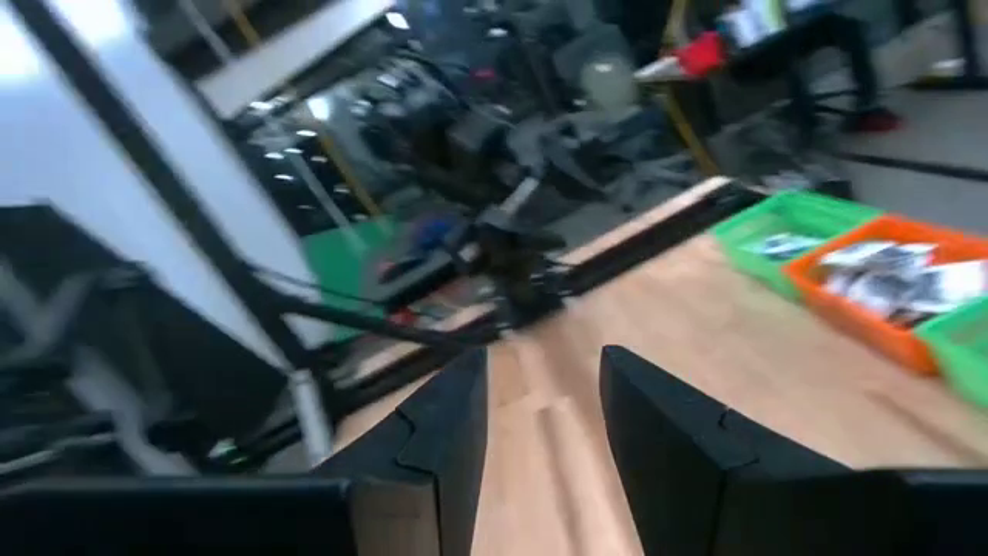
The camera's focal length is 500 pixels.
Input: How far in the gripper's pointing direction does the orange basket at 886,337 lie beyond the fingertips? Answer in a sentence.
Output: Along the tool axis, the orange basket at 886,337 sits beyond the tool tip by 24.7 centimeters.
